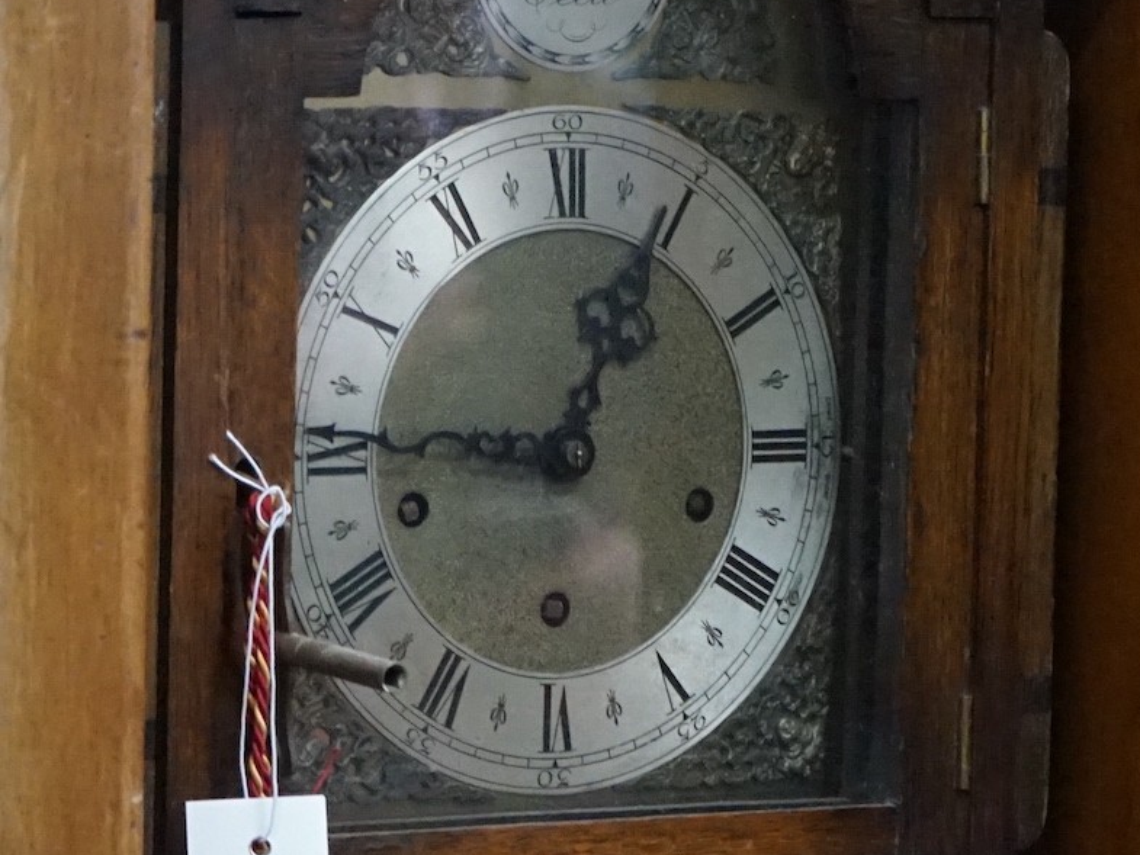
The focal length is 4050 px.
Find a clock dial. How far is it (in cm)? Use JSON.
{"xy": [562, 449], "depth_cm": 120.6}
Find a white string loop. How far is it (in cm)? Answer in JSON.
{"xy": [253, 607], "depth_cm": 114.4}
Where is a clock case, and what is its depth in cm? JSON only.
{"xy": [966, 357], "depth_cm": 123.6}
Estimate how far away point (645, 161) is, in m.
1.213
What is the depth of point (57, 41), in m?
1.054
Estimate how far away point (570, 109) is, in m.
1.201
